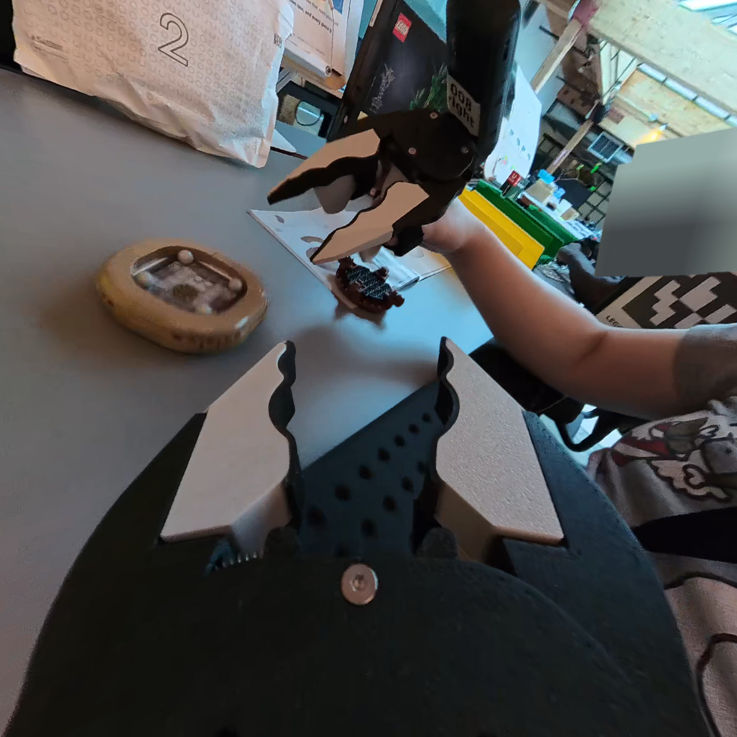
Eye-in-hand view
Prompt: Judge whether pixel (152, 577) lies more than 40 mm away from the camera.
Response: Yep

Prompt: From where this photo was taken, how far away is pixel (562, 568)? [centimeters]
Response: 5.6

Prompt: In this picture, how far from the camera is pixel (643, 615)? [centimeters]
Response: 5.0

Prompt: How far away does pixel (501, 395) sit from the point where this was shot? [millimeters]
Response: 97

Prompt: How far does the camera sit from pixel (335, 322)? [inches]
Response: 12.4

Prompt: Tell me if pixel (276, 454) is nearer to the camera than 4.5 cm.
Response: Nope

